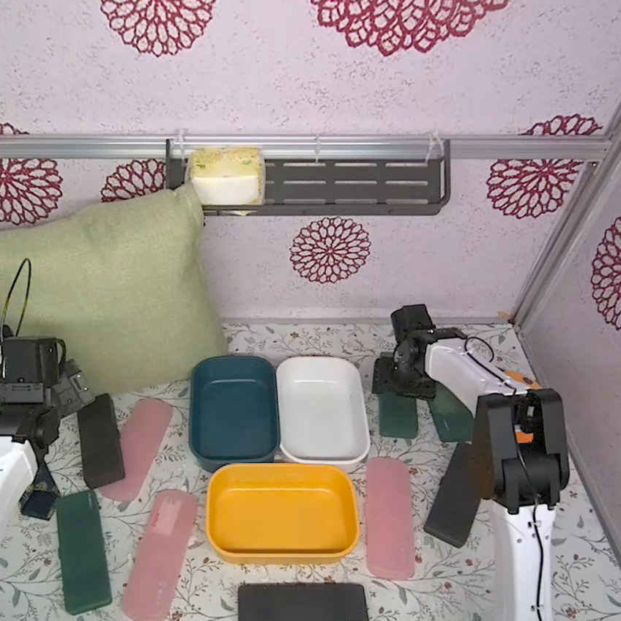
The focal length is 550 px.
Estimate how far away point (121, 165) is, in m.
0.996
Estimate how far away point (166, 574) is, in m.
0.875
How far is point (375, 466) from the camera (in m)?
1.002
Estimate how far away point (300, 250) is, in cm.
115.6
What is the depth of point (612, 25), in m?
0.830
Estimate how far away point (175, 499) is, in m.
0.949
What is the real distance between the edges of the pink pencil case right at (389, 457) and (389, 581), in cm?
22.4
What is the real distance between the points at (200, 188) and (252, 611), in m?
0.690
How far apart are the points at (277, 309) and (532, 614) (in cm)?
79.8
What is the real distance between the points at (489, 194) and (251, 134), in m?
0.482
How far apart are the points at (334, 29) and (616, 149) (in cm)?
53.4
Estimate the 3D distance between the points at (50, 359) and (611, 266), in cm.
98.3
